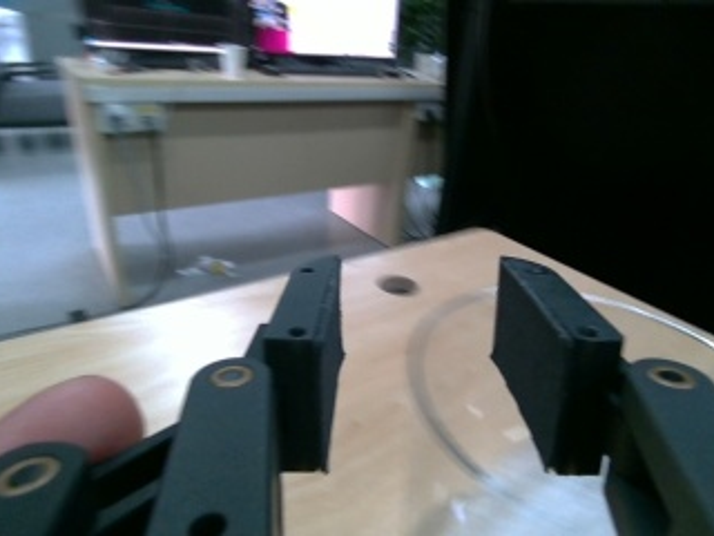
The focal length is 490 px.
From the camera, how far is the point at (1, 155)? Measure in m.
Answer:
3.084 m
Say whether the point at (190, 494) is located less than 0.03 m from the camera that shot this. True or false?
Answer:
false
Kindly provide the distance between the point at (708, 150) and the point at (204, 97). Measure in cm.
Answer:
134.7 cm
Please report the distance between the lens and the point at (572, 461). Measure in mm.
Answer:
80 mm
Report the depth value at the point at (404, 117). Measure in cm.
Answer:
199.6 cm
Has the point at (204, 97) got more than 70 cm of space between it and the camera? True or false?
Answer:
true
